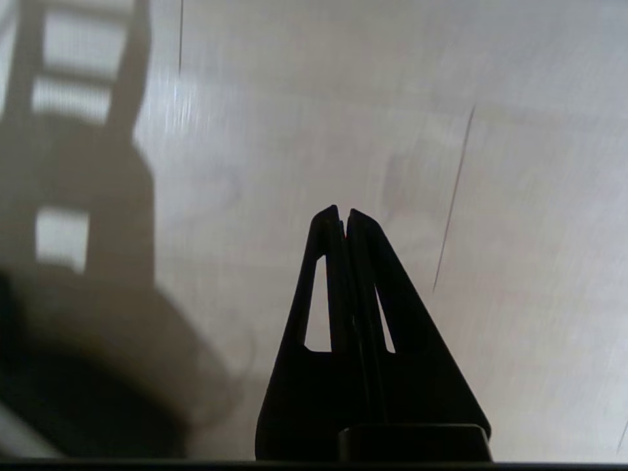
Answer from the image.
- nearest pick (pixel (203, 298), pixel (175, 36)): pixel (175, 36)
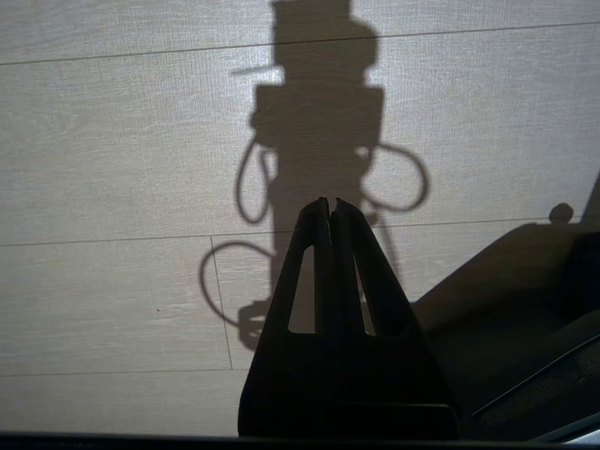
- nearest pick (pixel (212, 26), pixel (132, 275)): pixel (212, 26)
